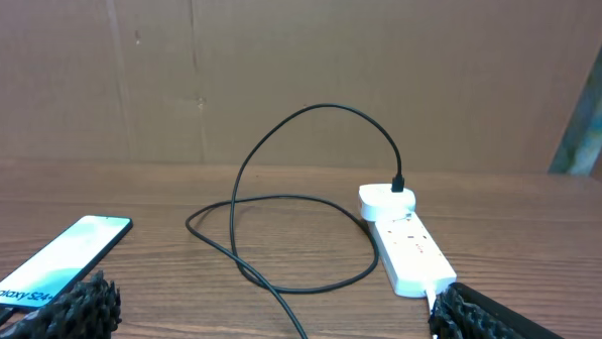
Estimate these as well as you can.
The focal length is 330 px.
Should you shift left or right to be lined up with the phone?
left
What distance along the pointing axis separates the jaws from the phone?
21.8 cm
